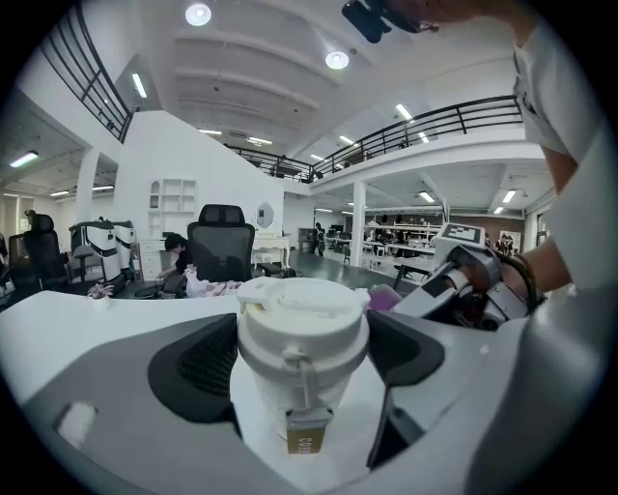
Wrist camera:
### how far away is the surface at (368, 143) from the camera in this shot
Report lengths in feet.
11.9

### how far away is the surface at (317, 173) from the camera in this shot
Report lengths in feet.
19.2

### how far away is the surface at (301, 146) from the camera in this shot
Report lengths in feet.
20.5

